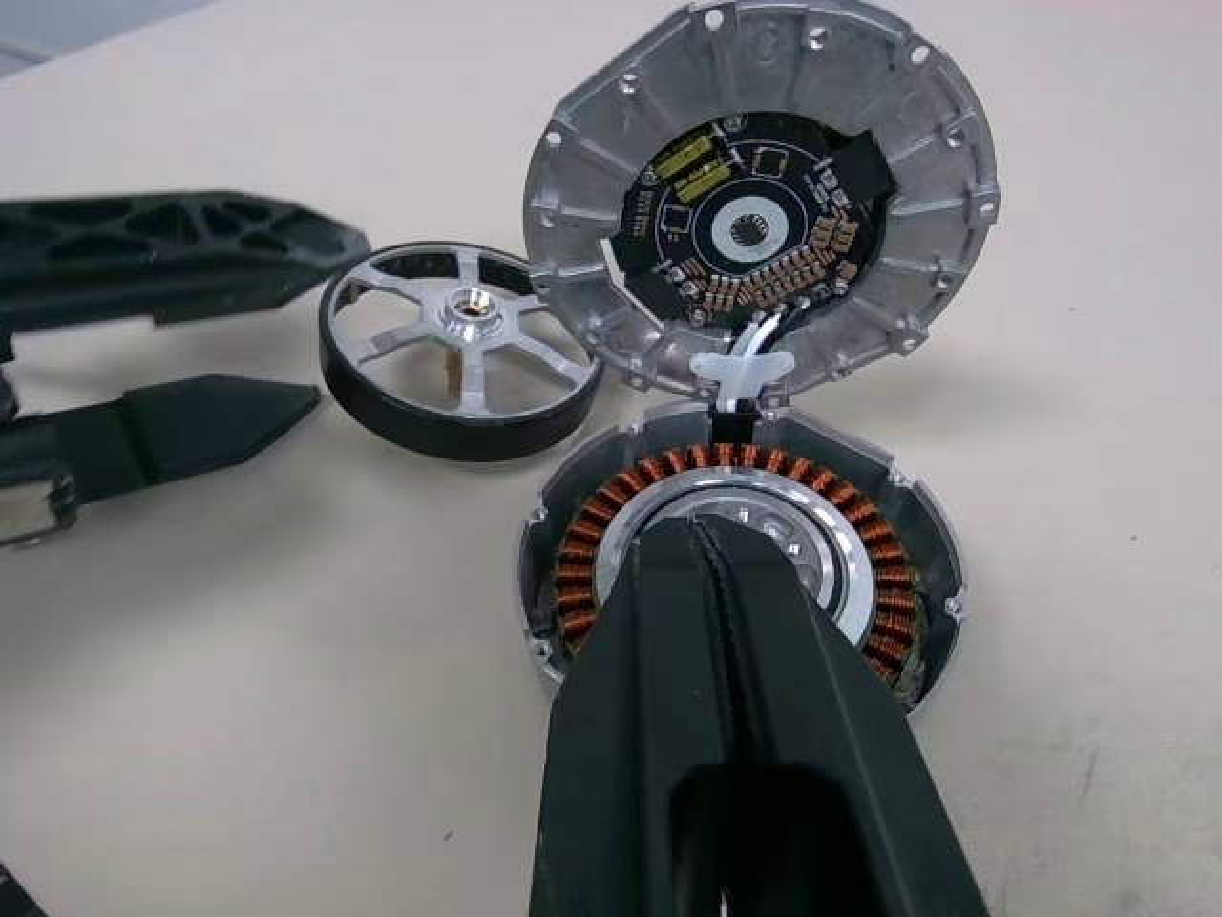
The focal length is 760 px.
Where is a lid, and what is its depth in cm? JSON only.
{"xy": [766, 195], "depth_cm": 15.0}
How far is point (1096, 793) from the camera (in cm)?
14.8
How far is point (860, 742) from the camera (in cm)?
6.0
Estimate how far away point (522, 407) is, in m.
0.217
